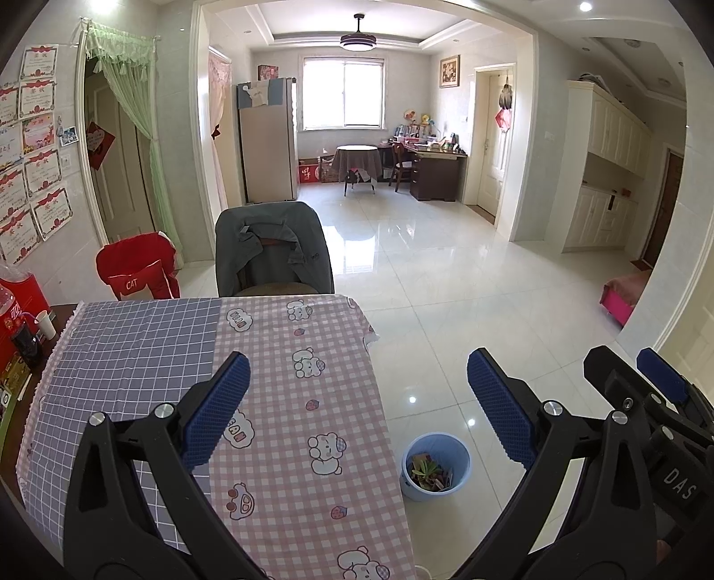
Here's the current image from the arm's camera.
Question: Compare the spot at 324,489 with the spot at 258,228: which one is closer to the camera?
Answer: The spot at 324,489 sits closer.

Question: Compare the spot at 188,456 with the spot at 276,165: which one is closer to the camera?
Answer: The spot at 188,456 sits closer.

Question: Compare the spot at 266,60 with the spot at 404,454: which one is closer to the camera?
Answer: The spot at 404,454 sits closer.

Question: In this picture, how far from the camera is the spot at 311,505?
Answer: I'd say 30.0 cm.

